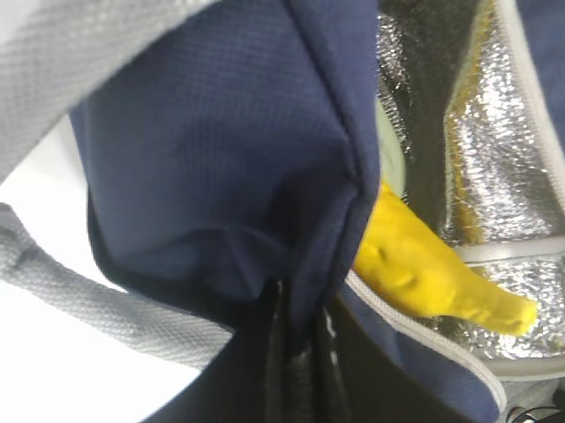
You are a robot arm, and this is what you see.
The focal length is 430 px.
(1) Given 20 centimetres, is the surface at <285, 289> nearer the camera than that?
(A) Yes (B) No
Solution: A
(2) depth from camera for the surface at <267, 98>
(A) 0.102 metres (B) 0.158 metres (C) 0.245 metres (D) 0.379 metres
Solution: A
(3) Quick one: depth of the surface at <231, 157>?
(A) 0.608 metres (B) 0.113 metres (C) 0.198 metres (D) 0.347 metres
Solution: B
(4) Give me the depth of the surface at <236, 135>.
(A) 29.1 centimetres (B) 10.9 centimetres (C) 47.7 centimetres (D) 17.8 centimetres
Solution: B
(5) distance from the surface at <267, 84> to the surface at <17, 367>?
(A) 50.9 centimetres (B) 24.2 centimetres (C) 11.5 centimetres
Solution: B
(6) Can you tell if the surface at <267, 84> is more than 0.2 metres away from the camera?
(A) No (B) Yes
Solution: A
